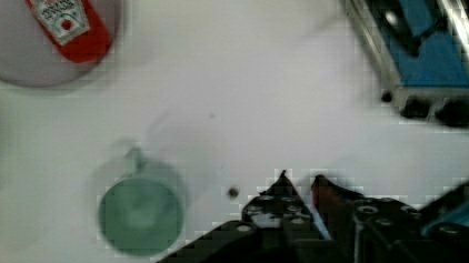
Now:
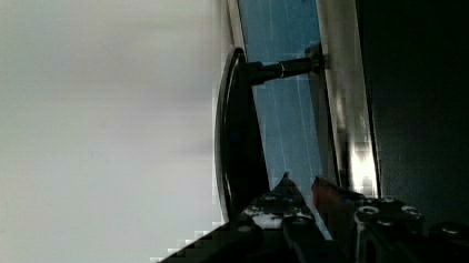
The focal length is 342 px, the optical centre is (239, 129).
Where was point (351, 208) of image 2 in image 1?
on the gripper
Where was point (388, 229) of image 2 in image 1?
on the gripper
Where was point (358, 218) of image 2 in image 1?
on the gripper
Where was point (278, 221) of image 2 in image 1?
on the gripper
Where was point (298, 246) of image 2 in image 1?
on the gripper
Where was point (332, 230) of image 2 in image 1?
on the gripper
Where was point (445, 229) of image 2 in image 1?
on the gripper
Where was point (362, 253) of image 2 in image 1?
on the gripper
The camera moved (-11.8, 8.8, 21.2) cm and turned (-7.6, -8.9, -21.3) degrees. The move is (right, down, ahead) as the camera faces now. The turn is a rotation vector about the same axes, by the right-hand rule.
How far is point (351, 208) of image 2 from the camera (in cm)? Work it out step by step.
Same point in image 1: it moves with the camera, so can't triangulate
Depth by eye ≈ 12.9 cm
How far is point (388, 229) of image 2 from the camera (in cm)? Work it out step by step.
Same point in image 1: it moves with the camera, so can't triangulate
Depth by eye ≈ 10.9 cm
